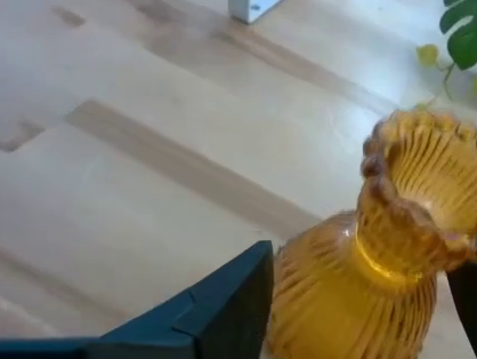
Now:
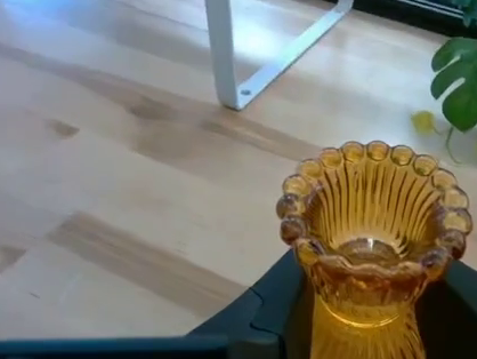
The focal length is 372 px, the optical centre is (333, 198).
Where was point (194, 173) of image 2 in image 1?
[206, 78]
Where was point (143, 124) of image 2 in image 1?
[153, 24]
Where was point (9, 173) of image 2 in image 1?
[18, 54]
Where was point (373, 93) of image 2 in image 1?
[380, 25]
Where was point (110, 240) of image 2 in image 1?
[126, 129]
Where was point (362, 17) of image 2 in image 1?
out of view
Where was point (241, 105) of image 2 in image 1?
[251, 19]
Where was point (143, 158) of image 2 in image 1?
[154, 57]
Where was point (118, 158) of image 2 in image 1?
[129, 54]
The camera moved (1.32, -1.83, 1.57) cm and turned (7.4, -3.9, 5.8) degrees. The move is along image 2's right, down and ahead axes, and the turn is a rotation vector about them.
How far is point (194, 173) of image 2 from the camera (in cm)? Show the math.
Match in image 1: (206, 78)
Lens distortion: small
With the camera's turn undone = (206, 78) rotated by (-7.4, 3.9, -5.8) degrees = (229, 142)
Shift in x = 229 − 194 = 35 px
Pixels from centre = 229 − 333 = -104 px
Depth = (focal length × move right − pixels from centre × move ahead) / shift = (372 × 1.32 − (-104) × 1.57) / 35 = (491.04 − (-163.28)) / 35 = 654.32 / 35 = 18.7 cm
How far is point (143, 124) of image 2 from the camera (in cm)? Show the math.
Match in image 1: (153, 24)
Lens distortion: small
With the camera's turn undone = (153, 24) rotated by (-7.4, 3.9, -5.8) degrees = (178, 100)
Shift in x = 178 − 143 = 35 px
Pixels from centre = 178 − 333 = -155 px
Depth = (focal length × move right − pixels from centre × move ahead) / shift = (372 × 1.32 − (-155) × 1.57) / 35 = (491.04 − (-243.35)) / 35 = 734.39 / 35 = 21.0 cm
